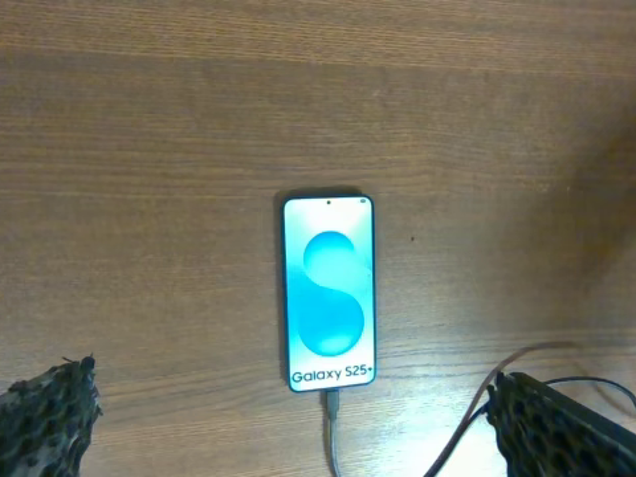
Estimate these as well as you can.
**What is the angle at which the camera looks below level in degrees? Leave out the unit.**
75

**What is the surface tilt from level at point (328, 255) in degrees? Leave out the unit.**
2

